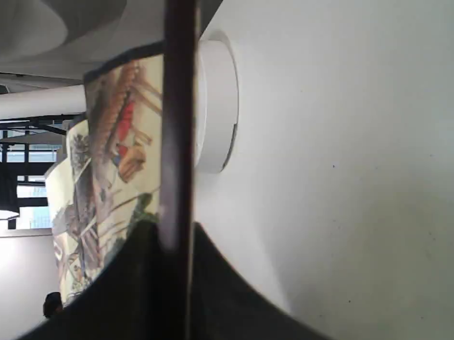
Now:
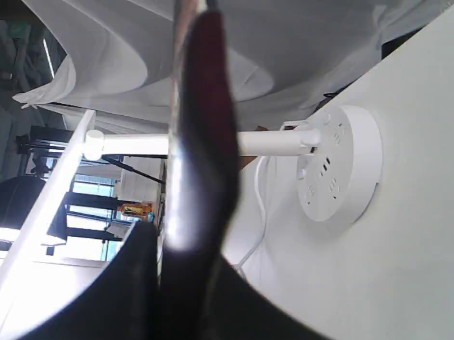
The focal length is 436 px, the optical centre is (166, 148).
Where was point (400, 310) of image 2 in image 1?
[258, 263]
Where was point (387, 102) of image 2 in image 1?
[239, 32]
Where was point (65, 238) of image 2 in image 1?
[16, 210]
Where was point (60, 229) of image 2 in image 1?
[10, 202]
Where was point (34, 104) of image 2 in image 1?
out of view
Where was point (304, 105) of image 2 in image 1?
hidden
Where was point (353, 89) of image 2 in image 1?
[215, 21]
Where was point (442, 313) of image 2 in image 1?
[288, 265]
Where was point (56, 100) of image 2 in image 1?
out of view
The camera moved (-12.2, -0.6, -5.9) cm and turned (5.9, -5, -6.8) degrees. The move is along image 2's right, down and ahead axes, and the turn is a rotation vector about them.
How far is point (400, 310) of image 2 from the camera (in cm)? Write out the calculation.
Same point in image 1: (258, 263)
Lens distortion: small
With the camera's turn undone = (258, 263) rotated by (-5.9, 5, 6.8) degrees = (285, 329)
Disparity in x = 285 − 400 = -115 px
Pixels from centre = 285 − 166 = 119 px
Depth = (focal length × move right − pixels from centre × move ahead) / disparity = (436 × (-12.2) − 119 × (-5.9)) / (-115) = (-5319.2 − (-702.1)) / (-115) = -4617.1 / (-115) = 40.1 cm
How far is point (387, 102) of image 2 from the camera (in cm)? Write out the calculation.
Same point in image 1: (239, 32)
Lens distortion: small
With the camera's turn undone = (239, 32) rotated by (-5.9, 5, 6.8) degrees = (287, 89)
Disparity in x = 287 − 387 = -100 px
Pixels from centre = 287 − 166 = 121 px
Depth = (focal length × move right − pixels from centre × move ahead) / disparity = (436 × (-12.2) − 121 × (-5.9)) / (-100) = (-5319.2 − (-713.9)) / (-100) = -4605.3 / (-100) = 46.1 cm
